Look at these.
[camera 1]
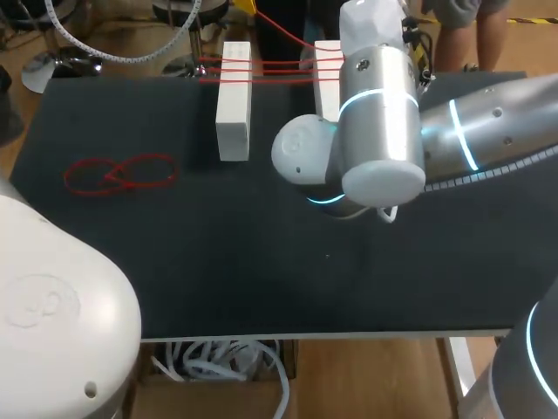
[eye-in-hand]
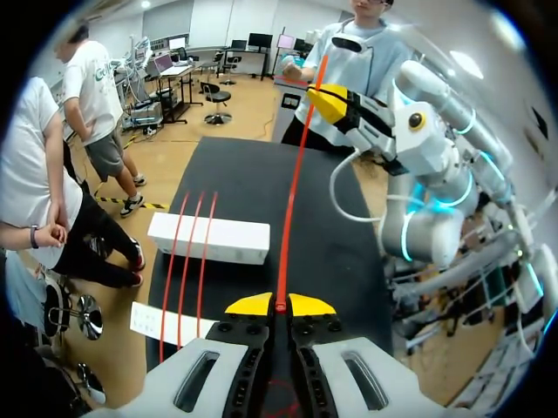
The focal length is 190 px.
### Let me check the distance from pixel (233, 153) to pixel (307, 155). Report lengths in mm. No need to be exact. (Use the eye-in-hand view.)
roughly 312 mm

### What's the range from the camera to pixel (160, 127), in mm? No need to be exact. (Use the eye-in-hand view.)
roughly 1858 mm

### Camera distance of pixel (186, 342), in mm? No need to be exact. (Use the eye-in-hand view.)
roughly 239 mm

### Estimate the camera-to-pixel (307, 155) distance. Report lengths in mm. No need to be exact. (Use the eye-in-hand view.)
roughly 765 mm

